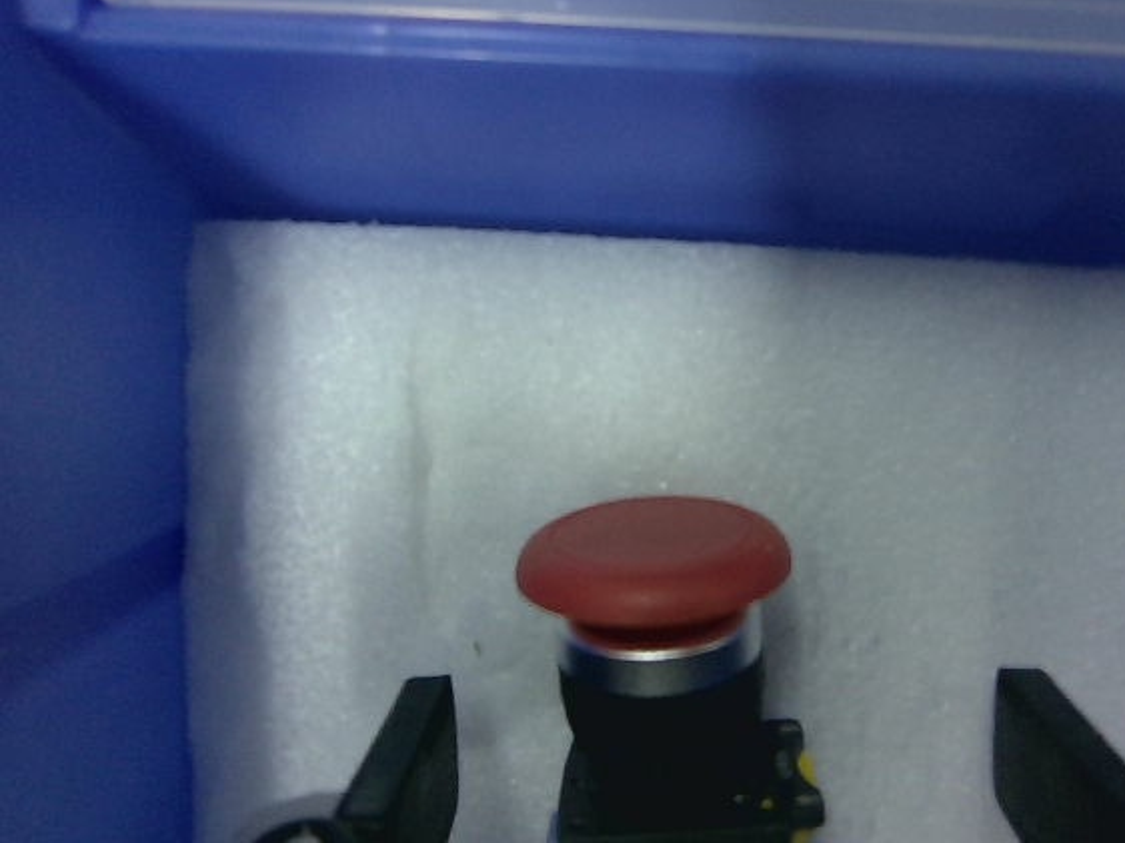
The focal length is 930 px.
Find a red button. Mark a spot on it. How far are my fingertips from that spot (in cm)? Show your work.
Where the fingertips would meet: at (718, 699), depth ~ 16.0 cm
Red button: at (655, 571), depth ~ 12.0 cm
Forward = object depth - fingertip depth = 12.0 - 16.0 = -4.0 cm
Right of the fingertips ~ -1.1 cm
Down from the fingertips ~ -3.1 cm
Straight-line distance = sqrt(forward**2 + right**2 + down**2) = sqrt((-4.0)**2 + (-1.1)**2 + (-3.1)**2) = 5.2 cm
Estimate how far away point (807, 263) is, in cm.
15.4
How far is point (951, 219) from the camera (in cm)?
14.6
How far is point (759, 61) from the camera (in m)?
0.115
